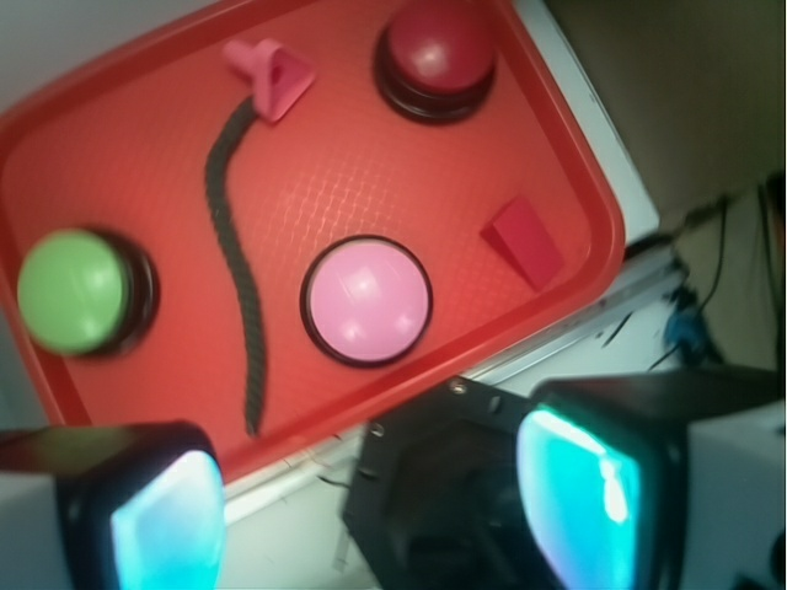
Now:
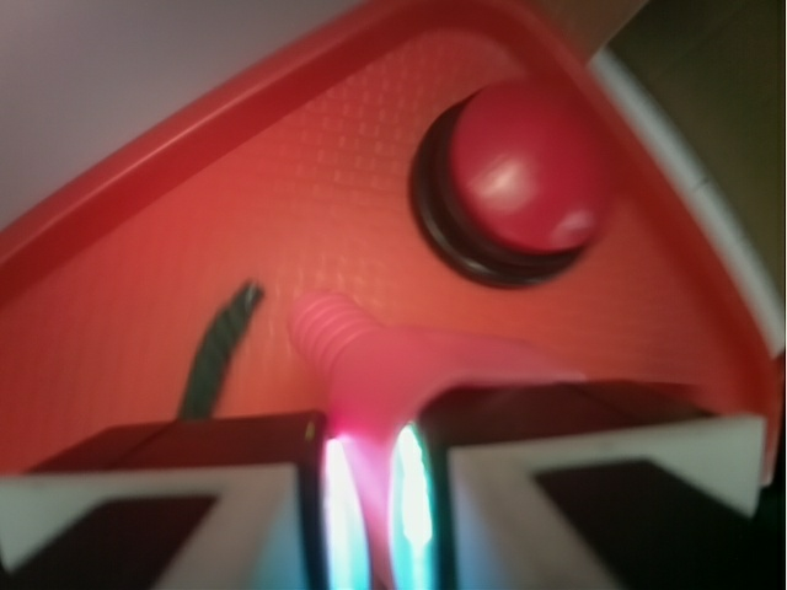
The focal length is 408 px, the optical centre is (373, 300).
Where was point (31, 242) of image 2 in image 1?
[155, 45]
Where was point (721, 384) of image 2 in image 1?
[581, 231]
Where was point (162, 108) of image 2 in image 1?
out of view
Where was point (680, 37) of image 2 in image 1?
out of view
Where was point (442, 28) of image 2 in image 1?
out of view
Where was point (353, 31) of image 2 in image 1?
out of view
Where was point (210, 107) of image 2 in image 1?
out of view
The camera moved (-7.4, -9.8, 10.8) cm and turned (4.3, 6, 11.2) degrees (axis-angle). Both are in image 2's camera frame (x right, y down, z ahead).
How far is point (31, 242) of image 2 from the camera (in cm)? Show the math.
Match in image 1: (155, 45)
Lens distortion: too large to triangulate
Depth: about 14.2 cm
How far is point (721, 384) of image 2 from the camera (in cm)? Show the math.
Match in image 1: (581, 231)
Lens distortion: too large to triangulate
Depth: about 20.0 cm
